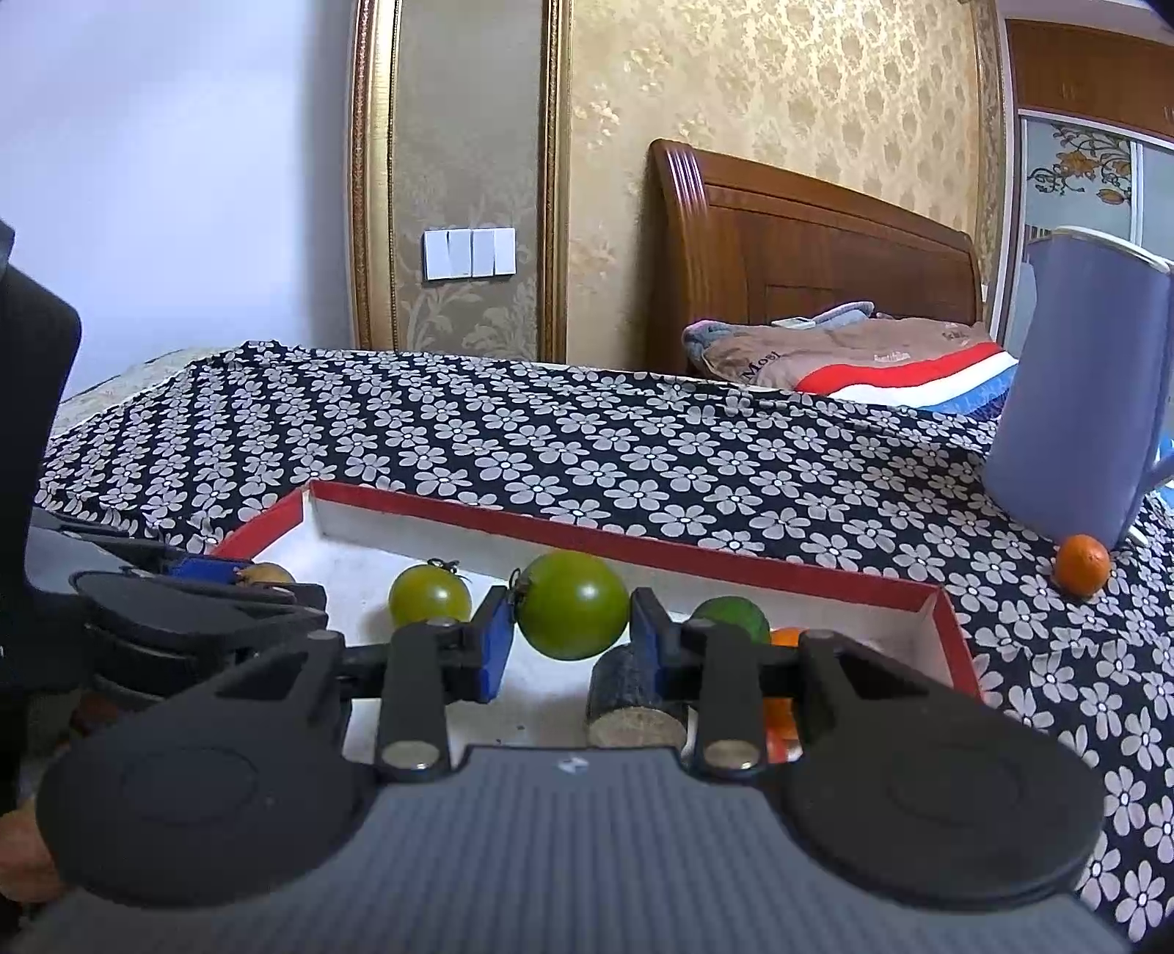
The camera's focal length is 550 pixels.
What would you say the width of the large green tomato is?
About 0.030 m.
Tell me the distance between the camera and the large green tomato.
About 0.133 m.
